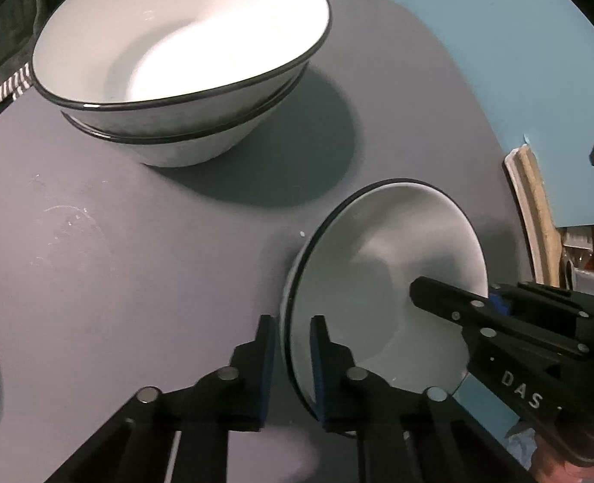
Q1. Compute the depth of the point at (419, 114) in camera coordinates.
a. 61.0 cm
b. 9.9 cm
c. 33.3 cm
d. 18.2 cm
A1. d. 18.2 cm

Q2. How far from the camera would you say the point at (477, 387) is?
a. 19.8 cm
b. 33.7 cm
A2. a. 19.8 cm

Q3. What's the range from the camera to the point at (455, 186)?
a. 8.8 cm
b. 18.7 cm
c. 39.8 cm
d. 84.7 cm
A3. b. 18.7 cm

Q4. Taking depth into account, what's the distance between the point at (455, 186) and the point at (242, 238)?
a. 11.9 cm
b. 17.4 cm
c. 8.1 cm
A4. b. 17.4 cm

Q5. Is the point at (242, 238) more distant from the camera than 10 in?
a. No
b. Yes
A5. a. No

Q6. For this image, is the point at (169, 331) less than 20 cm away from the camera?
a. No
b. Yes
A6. b. Yes

